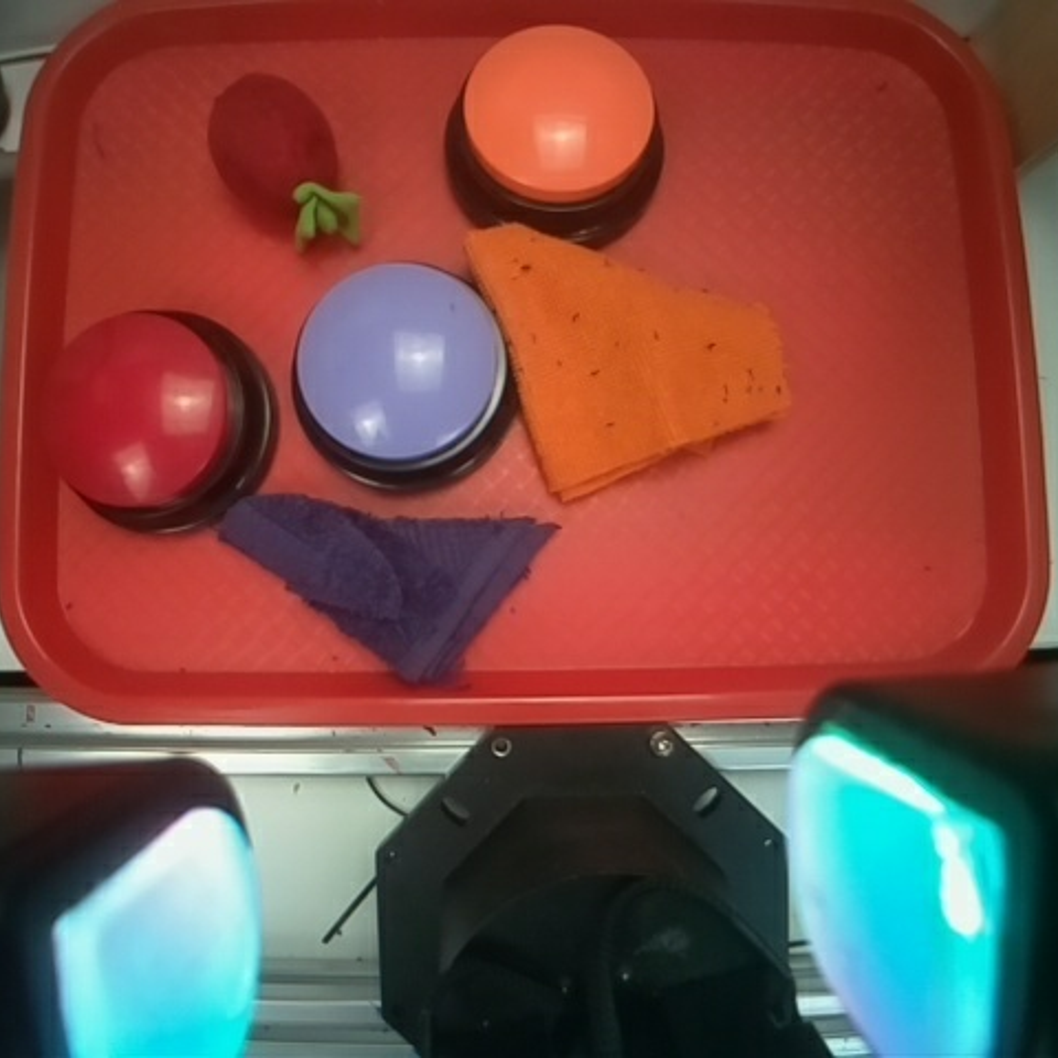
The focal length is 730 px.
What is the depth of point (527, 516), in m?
0.311
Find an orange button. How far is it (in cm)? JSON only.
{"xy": [558, 115], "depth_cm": 28.0}
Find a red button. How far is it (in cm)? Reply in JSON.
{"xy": [146, 411], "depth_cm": 27.7}
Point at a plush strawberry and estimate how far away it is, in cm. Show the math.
Position in the image: (272, 137)
Edge pixels: (234, 193), (333, 144)
Span in the image = √((333 - 234)² + (193 - 144)²) = 110 px
Actual span ≈ 4.6 cm
Distance = focal length × actual span / span in the image = 730 × 4.6 / 110 = 30.5 cm
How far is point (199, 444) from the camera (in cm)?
28.3
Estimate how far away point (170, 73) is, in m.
0.320
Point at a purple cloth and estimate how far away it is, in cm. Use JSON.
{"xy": [397, 569], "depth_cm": 29.8}
